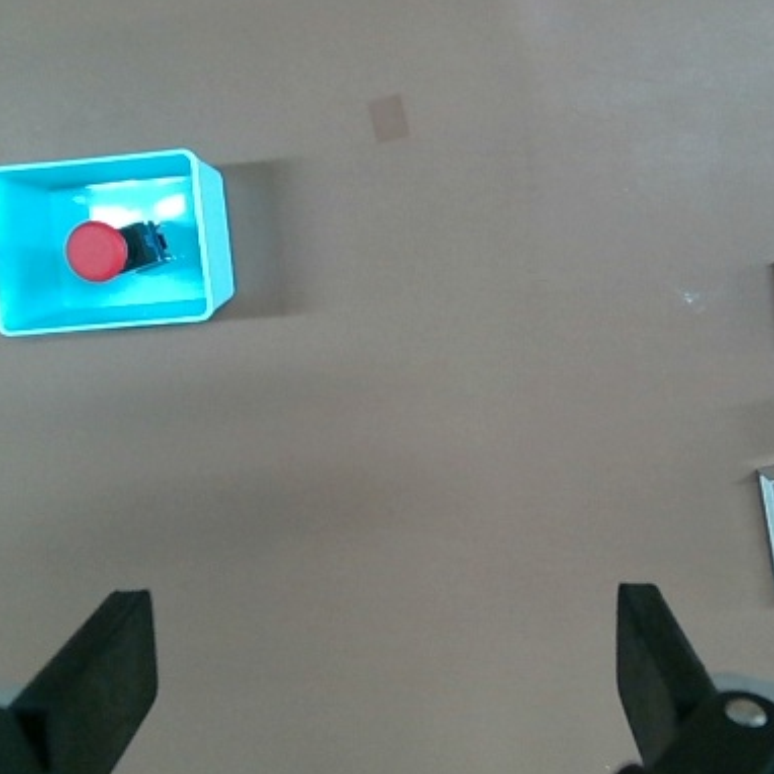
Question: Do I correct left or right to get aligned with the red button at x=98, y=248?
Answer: left

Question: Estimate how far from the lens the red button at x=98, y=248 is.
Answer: 492 mm

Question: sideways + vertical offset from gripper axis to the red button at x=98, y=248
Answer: left by 205 mm and up by 71 mm

